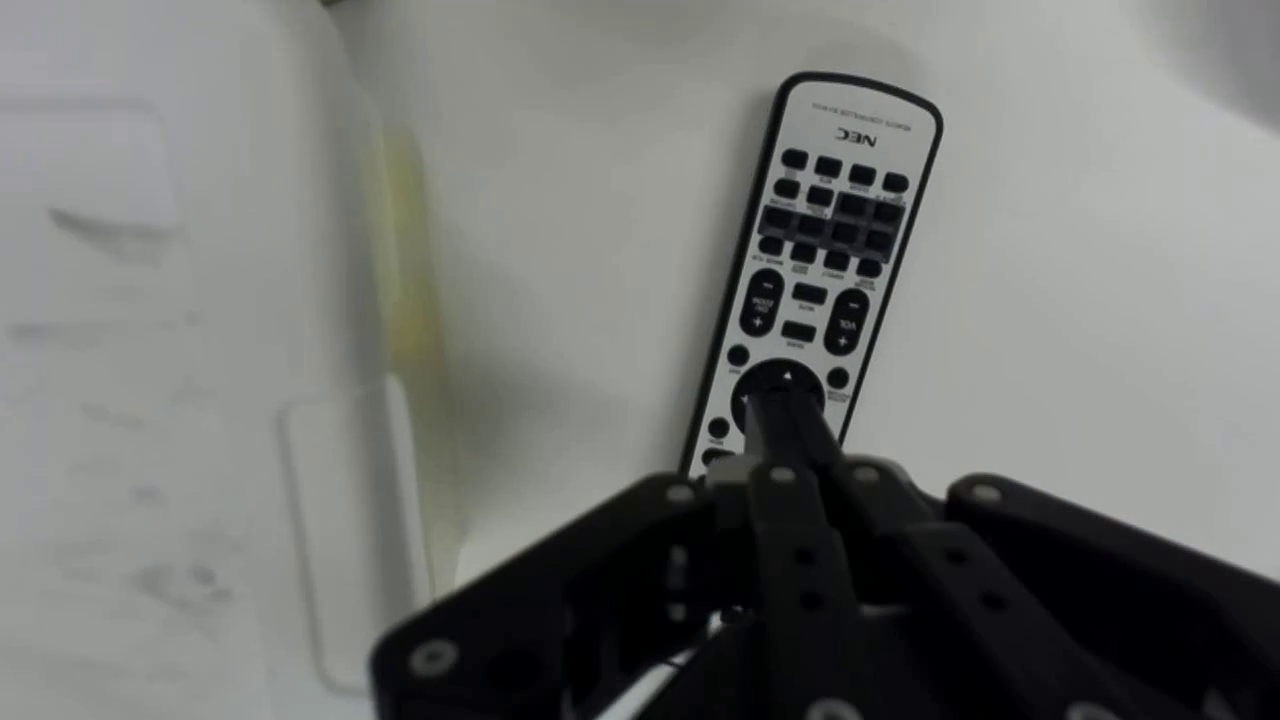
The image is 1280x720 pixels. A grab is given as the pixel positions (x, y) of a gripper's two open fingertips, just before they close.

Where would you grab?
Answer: [[692, 268], [903, 315]]

